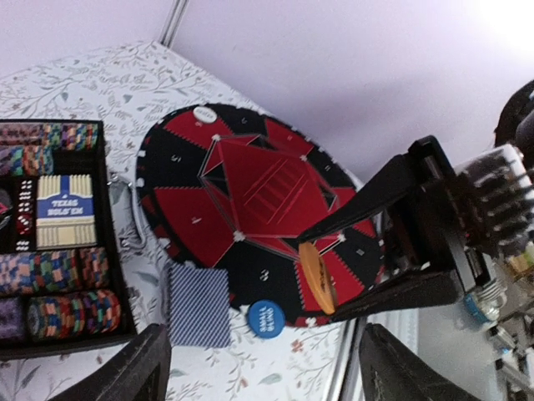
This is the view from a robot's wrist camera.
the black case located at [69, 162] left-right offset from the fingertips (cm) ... left by 25.0
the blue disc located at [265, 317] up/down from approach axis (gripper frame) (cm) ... down by 17.9
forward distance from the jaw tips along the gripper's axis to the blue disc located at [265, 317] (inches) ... 6.4
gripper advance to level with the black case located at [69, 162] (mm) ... 230
